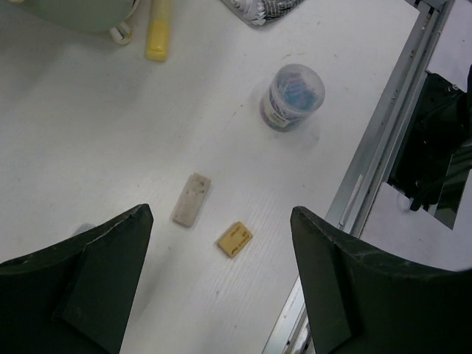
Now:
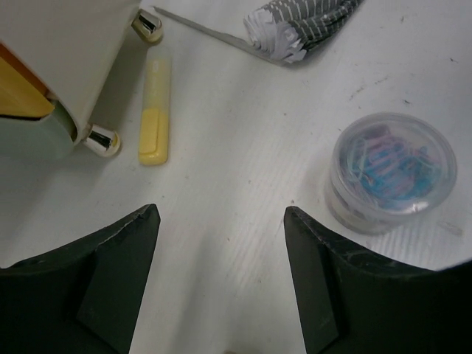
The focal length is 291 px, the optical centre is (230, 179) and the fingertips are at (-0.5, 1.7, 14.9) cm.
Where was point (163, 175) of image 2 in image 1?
[161, 69]
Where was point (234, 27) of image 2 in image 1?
out of view
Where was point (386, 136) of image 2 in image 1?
[299, 78]
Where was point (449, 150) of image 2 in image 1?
[323, 91]
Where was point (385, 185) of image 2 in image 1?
[294, 100]
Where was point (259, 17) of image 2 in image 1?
out of view
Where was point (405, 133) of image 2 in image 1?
[307, 79]
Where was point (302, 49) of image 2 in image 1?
[264, 19]
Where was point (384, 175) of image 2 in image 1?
[294, 96]
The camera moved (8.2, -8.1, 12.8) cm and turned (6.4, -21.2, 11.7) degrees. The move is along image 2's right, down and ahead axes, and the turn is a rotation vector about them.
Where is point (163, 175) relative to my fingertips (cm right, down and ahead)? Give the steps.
In image 1: (161, 69)
Lens distortion: small
Without the rotation = (161, 69) rotated by (-6.4, 21.2, -11.7) degrees = (254, 112)
Shift in x = 254 - 163 = 91 px
Pixels from centre = 254 - 230 = 24 px
Depth = (focal length × move right - pixels from centre × move ahead) / shift = (291 × 8.2 - 24 × 12.8) / 91 = (2386.2 - 307.2) / 91 = 2079 / 91 = 22.8 cm
Right of the camera = (x - centre x) × depth / focal length = (163 - 230) × 22.8 / 291 = -5.2 cm
Down from the camera = (y - centre y) × depth / focal length = (175 - 179) × 22.8 / 291 = -0.3 cm
From the fingertips = (right, down, depth) - fingertips = (-5.2, -0.3, 22.8) - (-0.5, 1.7, 14.9) = (-4.7, -2.0, 7.9) cm
Between the fingers? no
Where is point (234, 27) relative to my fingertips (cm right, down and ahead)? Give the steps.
In image 1: out of view, so can't triangulate
Depth ≈ 26.8 cm
Right of the camera ≈ 0.3 cm
Down from the camera ≈ -14.2 cm
From the fingertips = (right, down, depth) - fingertips = (0.3, -14.2, 26.8) - (-0.5, 1.7, 14.9) = (0.8, -15.9, 11.9) cm
Between the fingers? no
